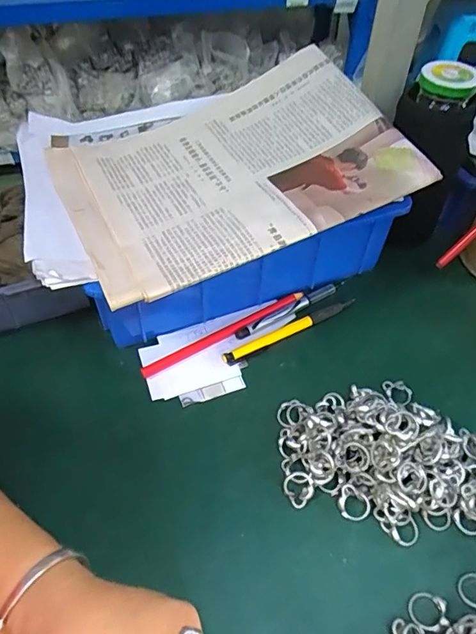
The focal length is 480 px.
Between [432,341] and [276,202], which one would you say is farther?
[432,341]

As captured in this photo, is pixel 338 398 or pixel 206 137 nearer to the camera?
pixel 338 398

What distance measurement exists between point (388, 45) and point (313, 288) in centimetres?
22.0

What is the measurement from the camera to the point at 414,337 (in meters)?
0.43

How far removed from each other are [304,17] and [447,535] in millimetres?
1823

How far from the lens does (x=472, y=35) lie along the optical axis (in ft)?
5.29

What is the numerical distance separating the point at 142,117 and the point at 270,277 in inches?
8.60

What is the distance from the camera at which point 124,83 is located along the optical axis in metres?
1.95

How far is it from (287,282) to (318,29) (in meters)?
1.66

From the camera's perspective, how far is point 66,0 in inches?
82.63

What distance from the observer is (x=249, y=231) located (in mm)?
359

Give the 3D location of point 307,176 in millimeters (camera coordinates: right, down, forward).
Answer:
(57, -117, 395)

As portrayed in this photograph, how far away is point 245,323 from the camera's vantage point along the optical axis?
0.42m

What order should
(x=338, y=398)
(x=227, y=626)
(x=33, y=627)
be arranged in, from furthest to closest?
(x=338, y=398) → (x=227, y=626) → (x=33, y=627)

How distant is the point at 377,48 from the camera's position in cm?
41.7

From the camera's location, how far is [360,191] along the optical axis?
38.2 cm

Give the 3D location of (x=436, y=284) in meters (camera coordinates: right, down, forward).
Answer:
(0.197, -0.033, 0.474)

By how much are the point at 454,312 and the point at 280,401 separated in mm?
198

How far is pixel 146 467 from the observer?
0.35 meters

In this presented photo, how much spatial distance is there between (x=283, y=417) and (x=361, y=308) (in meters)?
0.14

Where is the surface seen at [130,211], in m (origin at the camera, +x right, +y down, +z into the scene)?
(-0.088, -0.086, 0.391)

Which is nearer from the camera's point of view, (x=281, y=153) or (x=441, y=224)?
(x=281, y=153)

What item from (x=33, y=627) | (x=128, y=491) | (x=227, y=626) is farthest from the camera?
(x=128, y=491)
